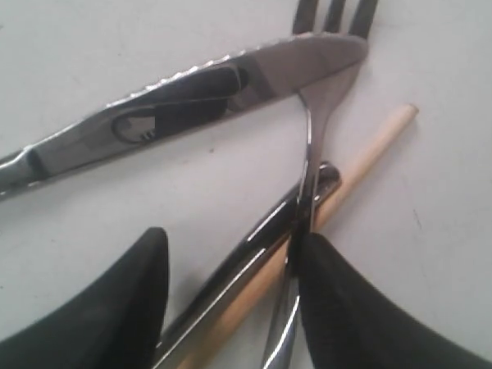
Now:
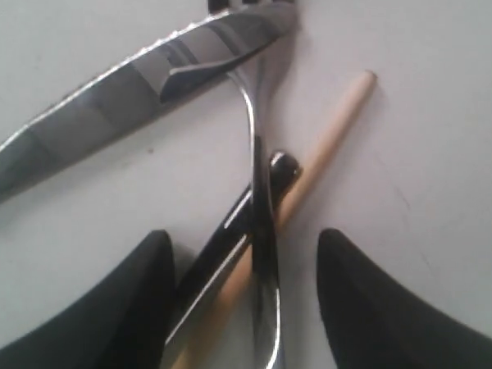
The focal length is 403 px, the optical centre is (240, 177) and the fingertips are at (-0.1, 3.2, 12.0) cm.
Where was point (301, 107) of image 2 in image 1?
[350, 127]
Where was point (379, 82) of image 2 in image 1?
[418, 115]
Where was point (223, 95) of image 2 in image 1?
[288, 108]
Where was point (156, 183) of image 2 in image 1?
[209, 181]
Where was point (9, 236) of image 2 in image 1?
[58, 215]
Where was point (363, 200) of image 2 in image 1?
[384, 215]
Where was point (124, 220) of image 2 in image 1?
[175, 213]
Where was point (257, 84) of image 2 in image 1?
[319, 102]
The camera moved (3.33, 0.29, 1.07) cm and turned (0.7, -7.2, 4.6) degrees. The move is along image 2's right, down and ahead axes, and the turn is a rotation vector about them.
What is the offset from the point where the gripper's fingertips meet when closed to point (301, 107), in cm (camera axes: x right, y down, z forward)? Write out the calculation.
Same point in image 1: (350, 127)
Lens distortion: small
Without the rotation = (350, 127) rotated by (-0.7, 7.2, -4.6) degrees = (402, 119)
Parallax in x = 402 - 301 = 101 px
Pixels from centre = 402 - 240 = 162 px
Depth = (focal length * move right - pixels from centre * move ahead) / parallax = (403 * 3.33 - 162 * 1.07) / 101 = (1341.99 - 173.34) / 101 = 1168.65 / 101 = 11.6 cm
Right of the camera = (x - centre x) * depth / focal length = (301 - 240) * 11.6 / 403 = 1.8 cm
Down from the camera = (y - centre y) * depth / focal length = (107 - 177) * 11.6 / 403 = -2.0 cm
From the fingertips = (right, down, depth) - fingertips = (1.8, -2.0, 11.6) - (-0.1, 3.2, 12.0) = (1.9, -5.2, -0.4) cm
Between the fingers? no
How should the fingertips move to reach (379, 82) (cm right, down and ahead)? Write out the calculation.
Same point in image 1: (418, 115)
Lens distortion: small
Without the rotation = (418, 115) rotated by (-0.7, 7.2, -4.6) degrees = (476, 99)
Parallax in x = 476 - 379 = 97 px
Pixels from centre = 476 - 240 = 236 px
Depth = (focal length * move right - pixels from centre * move ahead) / parallax = (403 * 3.33 - 236 * 1.07) / 97 = (1341.99 - 252.52) / 97 = 1089.47 / 97 = 11.2 cm
Right of the camera = (x - centre x) * depth / focal length = (379 - 240) * 11.2 / 403 = 3.9 cm
Down from the camera = (y - centre y) * depth / focal length = (82 - 177) * 11.2 / 403 = -2.6 cm
From the fingertips = (right, down, depth) - fingertips = (3.9, -2.6, 11.2) - (-0.1, 3.2, 12.0) = (4.0, -5.8, -0.8) cm
Between the fingers? no
